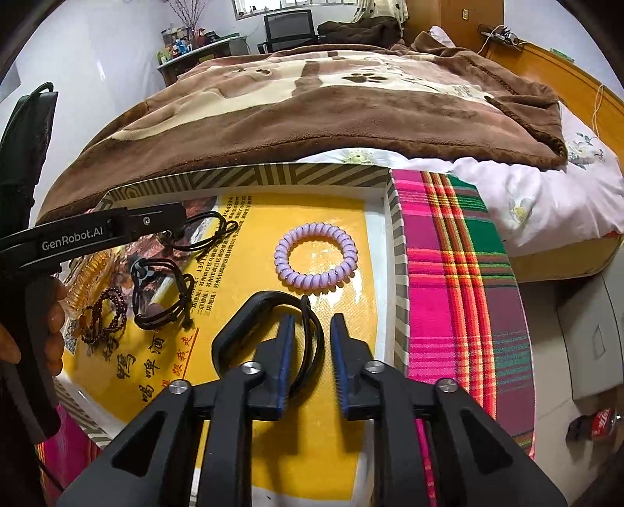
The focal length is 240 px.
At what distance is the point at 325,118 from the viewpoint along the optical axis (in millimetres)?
399

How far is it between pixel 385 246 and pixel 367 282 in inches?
1.24

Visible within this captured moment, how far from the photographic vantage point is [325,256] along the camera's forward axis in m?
0.16

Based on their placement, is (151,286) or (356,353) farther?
(151,286)

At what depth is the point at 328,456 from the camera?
0.314 feet

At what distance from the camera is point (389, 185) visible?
158mm

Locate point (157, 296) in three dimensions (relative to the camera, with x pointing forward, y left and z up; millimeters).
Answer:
(159, 119, -27)

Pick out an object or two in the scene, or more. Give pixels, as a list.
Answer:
- purple spiral hair tie (315, 257)
- dark red bead bracelet (103, 316)
- black band (250, 312)

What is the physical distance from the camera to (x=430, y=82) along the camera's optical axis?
560mm

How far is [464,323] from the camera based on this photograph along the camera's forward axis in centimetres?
12.6

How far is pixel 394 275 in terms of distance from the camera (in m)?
0.13

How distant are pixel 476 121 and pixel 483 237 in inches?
17.84

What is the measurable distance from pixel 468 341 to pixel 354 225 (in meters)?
0.12

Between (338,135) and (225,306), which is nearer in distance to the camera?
(225,306)

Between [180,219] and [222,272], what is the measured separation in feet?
0.16

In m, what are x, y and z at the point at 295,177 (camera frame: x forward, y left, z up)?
(0.183, 0.012, 0.067)

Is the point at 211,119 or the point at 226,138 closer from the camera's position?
the point at 226,138

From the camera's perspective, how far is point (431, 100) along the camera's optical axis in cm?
44.3
